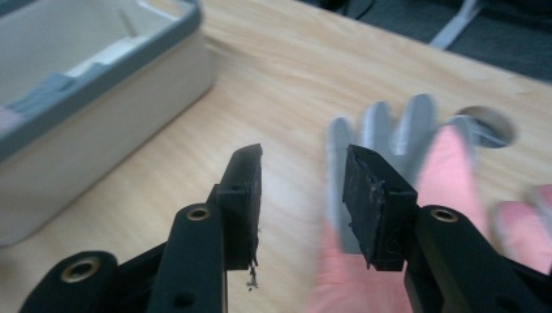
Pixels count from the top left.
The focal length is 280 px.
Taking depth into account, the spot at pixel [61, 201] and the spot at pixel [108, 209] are 3.7 centimeters apart.
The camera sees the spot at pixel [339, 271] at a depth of 16.3 centimeters.
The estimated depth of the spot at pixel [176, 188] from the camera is 24.5 centimeters.
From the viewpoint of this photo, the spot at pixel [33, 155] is 19.5 centimeters away.
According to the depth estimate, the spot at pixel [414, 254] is 6.7 centimeters from the camera.
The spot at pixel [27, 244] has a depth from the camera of 22.8 centimeters.
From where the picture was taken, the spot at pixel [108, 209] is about 23.9 centimeters away.
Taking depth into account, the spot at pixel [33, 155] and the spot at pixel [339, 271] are 21.8 centimeters apart.
